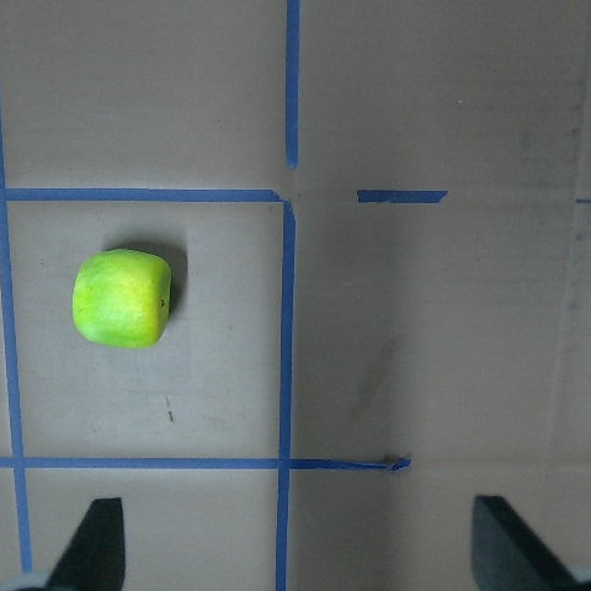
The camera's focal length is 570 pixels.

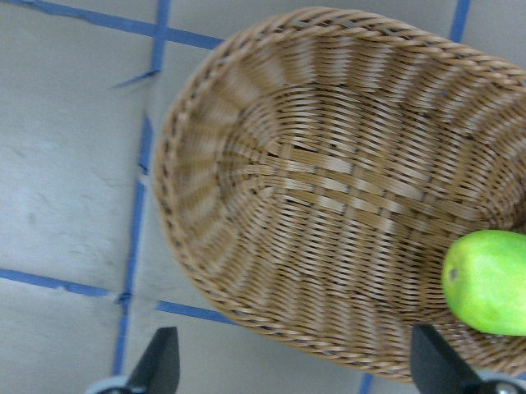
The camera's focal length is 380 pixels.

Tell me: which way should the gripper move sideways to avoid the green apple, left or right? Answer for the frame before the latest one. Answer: right
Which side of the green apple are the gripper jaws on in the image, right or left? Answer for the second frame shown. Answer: left
